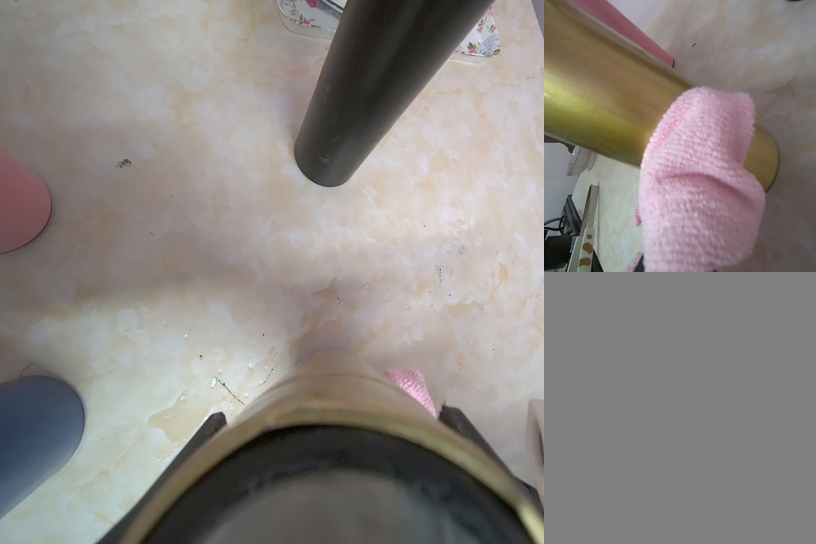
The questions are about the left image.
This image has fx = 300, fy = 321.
Is the spot at pixel (441, 378) more than 8.8 inches from where the picture was taken? Yes.
how far away is the spot at pixel (23, 271) from the camera in this shot
Measure in inches. 9.9 inches.
depth check: the spot at pixel (527, 23) vs the spot at pixel (108, 232), which is farther The spot at pixel (527, 23).
What's the depth of the spot at pixel (411, 329) in this frame? Measure in inches. 11.3 inches.
What's the distance to the spot at pixel (165, 339) from the camera position? Measure in inches. 10.1 inches.
Where along the depth axis is the spot at pixel (154, 94), counting from the camera? Measure in inches. 11.2 inches.
